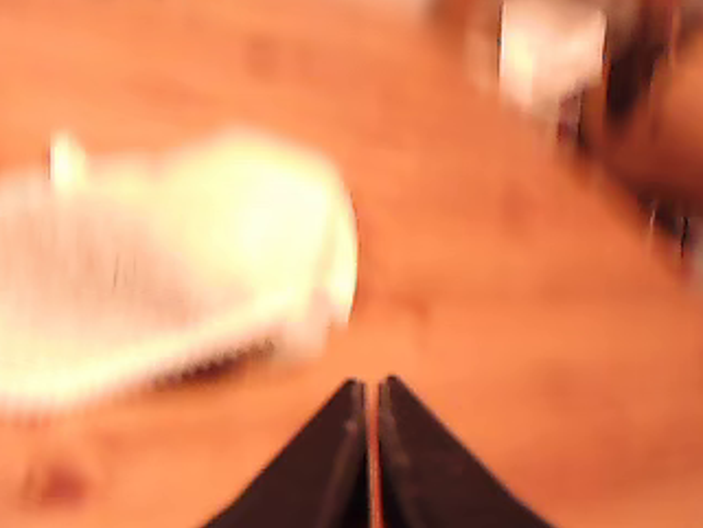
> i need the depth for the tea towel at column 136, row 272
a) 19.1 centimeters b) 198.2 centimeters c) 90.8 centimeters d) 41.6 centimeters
d)
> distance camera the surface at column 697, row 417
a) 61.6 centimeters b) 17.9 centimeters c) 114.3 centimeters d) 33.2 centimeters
a)
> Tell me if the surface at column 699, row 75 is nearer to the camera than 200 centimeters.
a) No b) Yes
b)
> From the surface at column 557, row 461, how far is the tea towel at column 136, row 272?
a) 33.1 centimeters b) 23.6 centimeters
b)
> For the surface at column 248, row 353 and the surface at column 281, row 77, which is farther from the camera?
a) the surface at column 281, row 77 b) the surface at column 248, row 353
a)
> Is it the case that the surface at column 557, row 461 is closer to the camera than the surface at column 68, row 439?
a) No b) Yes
a)
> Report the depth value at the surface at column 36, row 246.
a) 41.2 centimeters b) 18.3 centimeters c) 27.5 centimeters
a)
